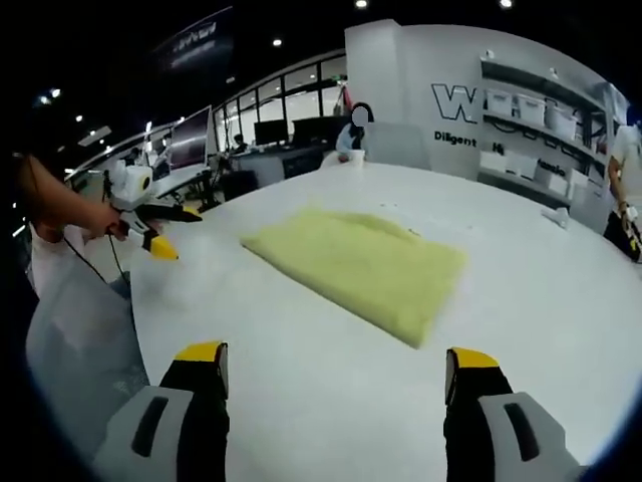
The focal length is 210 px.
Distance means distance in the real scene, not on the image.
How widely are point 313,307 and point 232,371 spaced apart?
12.5 cm

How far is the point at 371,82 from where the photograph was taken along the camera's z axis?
1.987 metres

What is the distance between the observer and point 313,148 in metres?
2.263

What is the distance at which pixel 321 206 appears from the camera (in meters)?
0.544

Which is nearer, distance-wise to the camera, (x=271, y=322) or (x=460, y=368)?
(x=460, y=368)

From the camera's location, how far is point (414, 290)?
0.829ft

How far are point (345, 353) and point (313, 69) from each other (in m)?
4.385

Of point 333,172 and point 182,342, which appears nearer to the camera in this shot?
point 182,342

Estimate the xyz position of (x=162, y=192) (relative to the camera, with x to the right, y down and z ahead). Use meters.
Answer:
(-0.549, -0.189, 0.497)

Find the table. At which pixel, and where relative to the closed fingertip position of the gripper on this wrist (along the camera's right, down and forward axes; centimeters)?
(301, 351), offset (-4.4, 4.9, 7.3)

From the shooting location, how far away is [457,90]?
5.208 feet

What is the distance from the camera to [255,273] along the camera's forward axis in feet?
1.039

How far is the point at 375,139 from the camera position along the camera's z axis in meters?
1.141

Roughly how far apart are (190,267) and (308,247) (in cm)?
23.7

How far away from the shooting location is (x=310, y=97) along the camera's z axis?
10.605 feet

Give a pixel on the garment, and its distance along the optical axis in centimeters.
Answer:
(361, 266), 30.4 centimeters

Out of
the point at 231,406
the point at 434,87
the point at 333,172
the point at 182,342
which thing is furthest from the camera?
the point at 434,87

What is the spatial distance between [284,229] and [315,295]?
195 mm

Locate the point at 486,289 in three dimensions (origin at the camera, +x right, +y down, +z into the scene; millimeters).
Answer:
(227, 57, 252)
